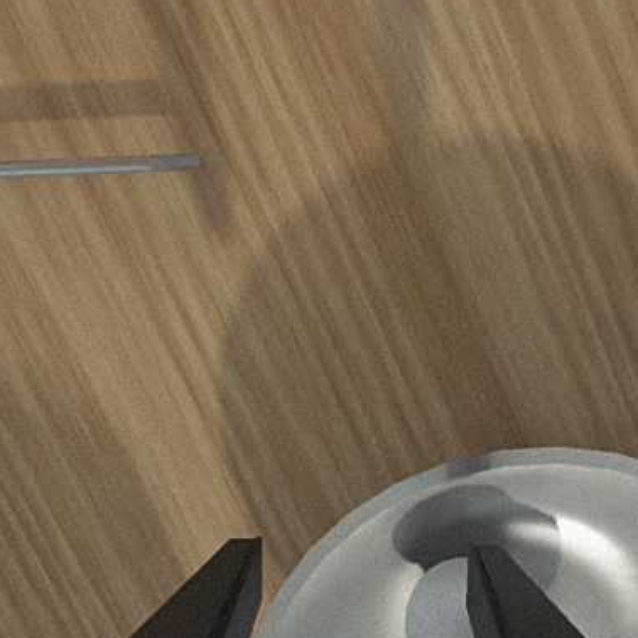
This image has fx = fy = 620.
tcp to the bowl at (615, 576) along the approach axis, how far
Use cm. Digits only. 2.6
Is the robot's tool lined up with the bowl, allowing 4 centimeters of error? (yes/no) no
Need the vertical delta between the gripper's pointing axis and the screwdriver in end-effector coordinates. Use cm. up 7.1
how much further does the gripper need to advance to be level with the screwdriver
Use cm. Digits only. 2.4
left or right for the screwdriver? left
